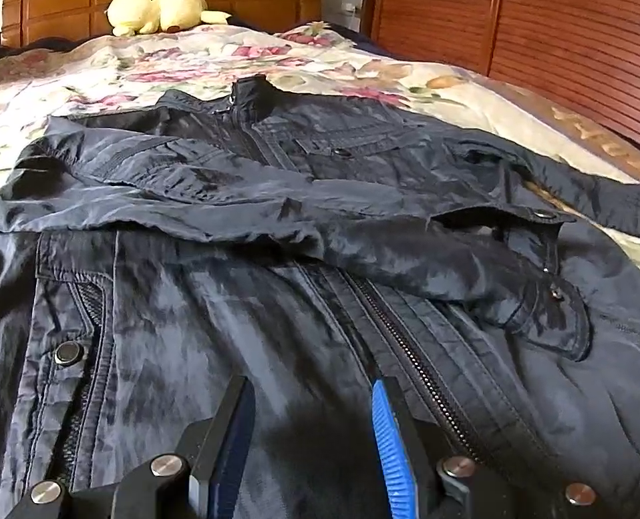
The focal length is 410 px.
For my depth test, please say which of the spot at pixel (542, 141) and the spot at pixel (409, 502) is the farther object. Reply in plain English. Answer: The spot at pixel (542, 141) is further away.
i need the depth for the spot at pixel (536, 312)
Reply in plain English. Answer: Somewhere near 19.8 cm.
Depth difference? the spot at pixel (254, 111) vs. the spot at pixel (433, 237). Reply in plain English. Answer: by 24.7 cm
